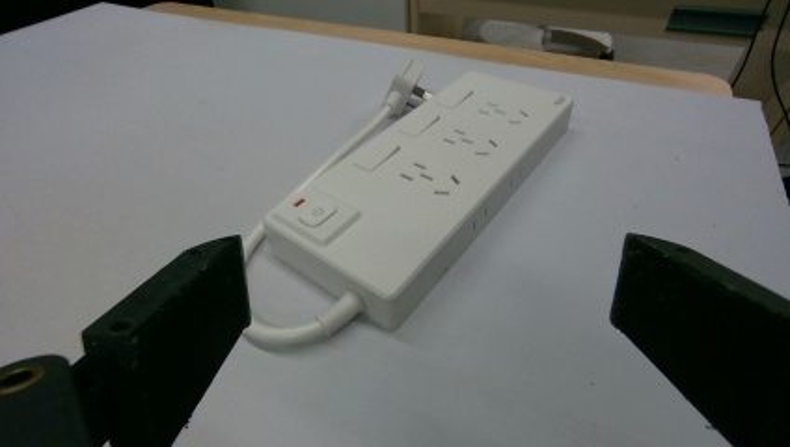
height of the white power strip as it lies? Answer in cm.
2.7 cm
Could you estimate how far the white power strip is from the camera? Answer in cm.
20.0 cm
